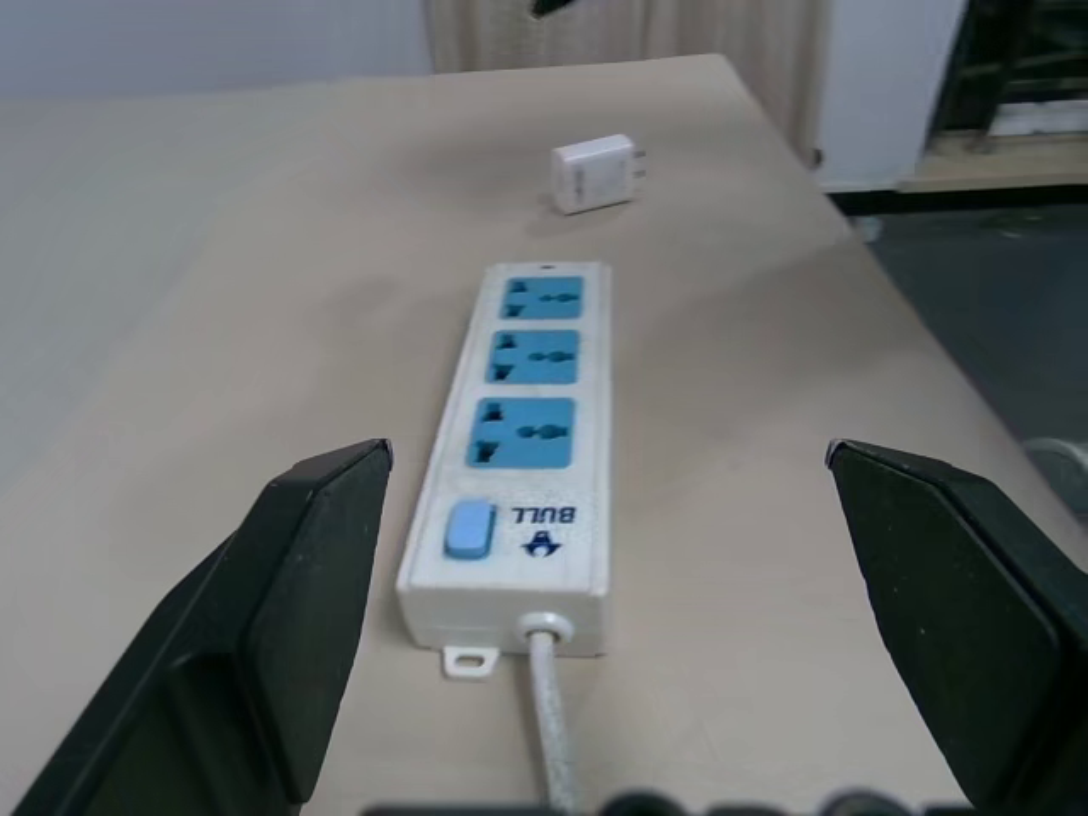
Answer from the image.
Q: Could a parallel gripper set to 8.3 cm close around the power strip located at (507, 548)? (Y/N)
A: Y
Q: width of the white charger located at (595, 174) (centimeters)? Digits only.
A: 5.1
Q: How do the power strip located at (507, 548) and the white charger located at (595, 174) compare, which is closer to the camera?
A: power strip
